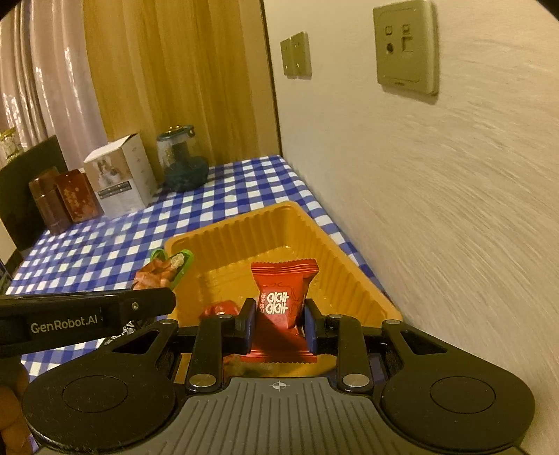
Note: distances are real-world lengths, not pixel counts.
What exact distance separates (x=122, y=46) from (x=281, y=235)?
2.195ft

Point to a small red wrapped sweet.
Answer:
(218,310)

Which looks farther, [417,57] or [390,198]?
[390,198]

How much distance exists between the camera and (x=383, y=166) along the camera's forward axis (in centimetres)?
27.0

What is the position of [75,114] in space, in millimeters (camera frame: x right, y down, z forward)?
(-1259, -788, 1112)

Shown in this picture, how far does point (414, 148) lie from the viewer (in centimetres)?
20.7

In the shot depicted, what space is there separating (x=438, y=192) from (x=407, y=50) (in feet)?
0.421

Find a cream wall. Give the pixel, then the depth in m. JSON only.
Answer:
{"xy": [437, 210], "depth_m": 0.200}

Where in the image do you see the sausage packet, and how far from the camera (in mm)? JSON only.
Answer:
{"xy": [164, 268], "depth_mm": 183}

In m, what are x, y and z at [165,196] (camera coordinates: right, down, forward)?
(-0.304, -0.123, 0.656)

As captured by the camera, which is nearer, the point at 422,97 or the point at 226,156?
the point at 422,97

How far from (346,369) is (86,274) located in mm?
568

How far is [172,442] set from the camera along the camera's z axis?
3.6 cm

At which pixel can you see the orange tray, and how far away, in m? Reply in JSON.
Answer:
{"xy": [349, 277], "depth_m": 0.278}

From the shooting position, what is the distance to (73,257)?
495 millimetres

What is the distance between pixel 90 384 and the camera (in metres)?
0.045

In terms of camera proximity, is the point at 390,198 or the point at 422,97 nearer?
the point at 422,97

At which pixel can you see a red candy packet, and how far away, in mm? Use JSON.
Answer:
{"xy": [283, 287], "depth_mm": 137}

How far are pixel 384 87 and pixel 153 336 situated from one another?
27.9 centimetres

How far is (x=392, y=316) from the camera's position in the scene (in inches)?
8.63

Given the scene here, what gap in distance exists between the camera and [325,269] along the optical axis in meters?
0.328

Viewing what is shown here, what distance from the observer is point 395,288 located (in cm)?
30.2
